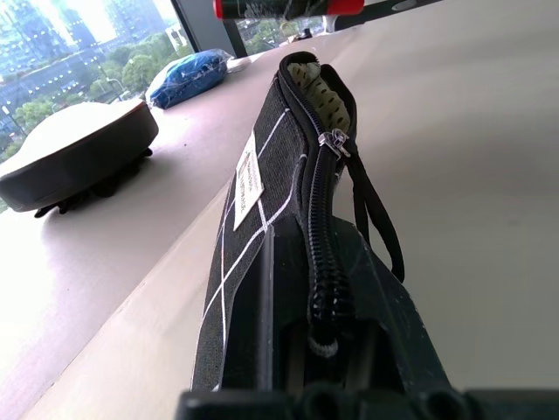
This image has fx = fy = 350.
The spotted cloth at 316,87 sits 6.3 in from the camera.
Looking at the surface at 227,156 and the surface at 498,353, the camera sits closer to the surface at 498,353.
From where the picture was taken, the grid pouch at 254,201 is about 5.7 in away.
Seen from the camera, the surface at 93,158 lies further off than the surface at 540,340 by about 8.6 in.
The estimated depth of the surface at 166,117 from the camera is 22.6 in.
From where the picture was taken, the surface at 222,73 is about 24.2 in away.
